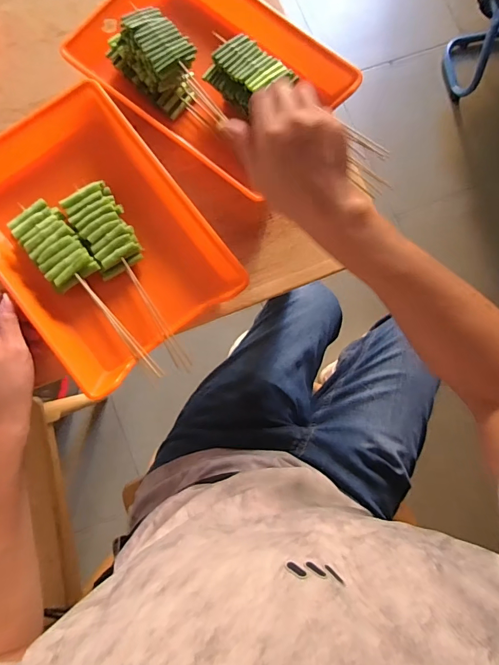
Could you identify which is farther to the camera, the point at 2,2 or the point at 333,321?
the point at 333,321

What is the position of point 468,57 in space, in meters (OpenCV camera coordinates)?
(0.613, -0.775, 1.114)

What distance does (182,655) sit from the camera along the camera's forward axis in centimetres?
23.1

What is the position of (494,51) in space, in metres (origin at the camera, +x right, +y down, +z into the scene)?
(0.617, -0.716, 1.004)

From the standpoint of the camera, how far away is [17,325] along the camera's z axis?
41.0 cm

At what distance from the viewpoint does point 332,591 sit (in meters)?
0.258

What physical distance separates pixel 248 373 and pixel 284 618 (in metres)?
0.401

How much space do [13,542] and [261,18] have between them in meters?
0.616

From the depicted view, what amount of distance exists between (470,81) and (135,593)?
1.315 meters

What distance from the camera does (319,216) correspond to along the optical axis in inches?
13.88

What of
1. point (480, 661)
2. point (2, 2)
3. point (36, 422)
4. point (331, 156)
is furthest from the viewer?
point (36, 422)

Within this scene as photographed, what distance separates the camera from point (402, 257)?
35.9 cm

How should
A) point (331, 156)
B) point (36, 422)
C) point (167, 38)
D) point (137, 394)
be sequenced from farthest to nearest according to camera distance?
1. point (137, 394)
2. point (36, 422)
3. point (167, 38)
4. point (331, 156)

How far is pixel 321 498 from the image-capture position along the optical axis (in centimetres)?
47.4

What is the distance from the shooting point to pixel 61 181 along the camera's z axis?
450mm

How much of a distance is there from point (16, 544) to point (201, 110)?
0.487m

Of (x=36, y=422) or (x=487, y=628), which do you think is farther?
(x=36, y=422)

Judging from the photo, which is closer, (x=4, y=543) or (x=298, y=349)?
(x=4, y=543)

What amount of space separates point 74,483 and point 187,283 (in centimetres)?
86.9

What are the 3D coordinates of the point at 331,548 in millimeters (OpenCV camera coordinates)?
(59, 153, 308)

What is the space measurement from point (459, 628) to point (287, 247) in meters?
0.362

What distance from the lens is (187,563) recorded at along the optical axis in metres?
0.290

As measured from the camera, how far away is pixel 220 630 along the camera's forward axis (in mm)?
242
